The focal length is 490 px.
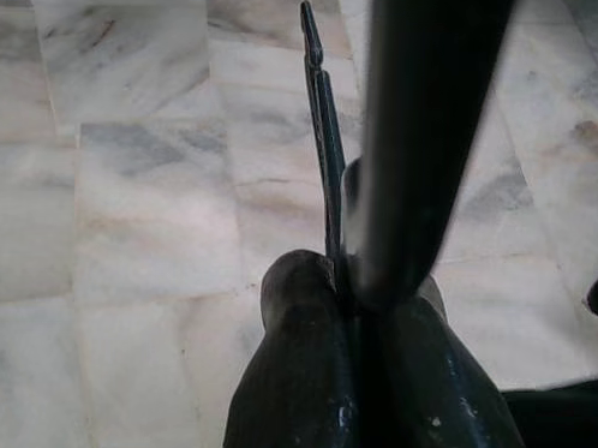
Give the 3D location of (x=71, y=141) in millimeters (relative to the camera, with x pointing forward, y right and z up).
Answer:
(885, -410, 149)

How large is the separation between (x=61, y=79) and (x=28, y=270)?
38.2 centimetres

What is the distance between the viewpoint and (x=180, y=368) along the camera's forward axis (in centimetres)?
74.0

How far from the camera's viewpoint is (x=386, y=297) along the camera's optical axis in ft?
0.22

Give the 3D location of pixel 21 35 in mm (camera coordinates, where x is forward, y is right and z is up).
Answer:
(961, -540, 366)

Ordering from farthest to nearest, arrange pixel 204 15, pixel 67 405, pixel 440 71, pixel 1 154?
pixel 204 15
pixel 1 154
pixel 67 405
pixel 440 71

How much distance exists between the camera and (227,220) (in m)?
0.86

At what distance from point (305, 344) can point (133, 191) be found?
2.795 feet

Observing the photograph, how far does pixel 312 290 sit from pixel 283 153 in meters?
0.87

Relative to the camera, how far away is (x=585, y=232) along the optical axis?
0.97 meters

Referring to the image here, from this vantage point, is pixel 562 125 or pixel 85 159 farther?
pixel 562 125

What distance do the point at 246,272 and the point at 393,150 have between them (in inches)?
30.26

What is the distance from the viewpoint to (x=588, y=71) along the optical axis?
1.18 m

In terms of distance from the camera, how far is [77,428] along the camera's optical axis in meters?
0.68

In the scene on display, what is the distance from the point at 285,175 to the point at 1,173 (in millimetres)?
492

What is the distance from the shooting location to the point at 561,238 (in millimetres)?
952

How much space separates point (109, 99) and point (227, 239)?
363 millimetres

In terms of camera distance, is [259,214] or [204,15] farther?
[204,15]

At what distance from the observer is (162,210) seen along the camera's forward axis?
0.85 m

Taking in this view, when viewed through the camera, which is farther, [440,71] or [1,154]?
[1,154]

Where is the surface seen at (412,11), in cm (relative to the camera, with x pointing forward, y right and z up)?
(5.5, 1.3, 2.4)

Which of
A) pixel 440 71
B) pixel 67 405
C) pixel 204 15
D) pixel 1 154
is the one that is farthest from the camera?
pixel 204 15

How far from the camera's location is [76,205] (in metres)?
0.84
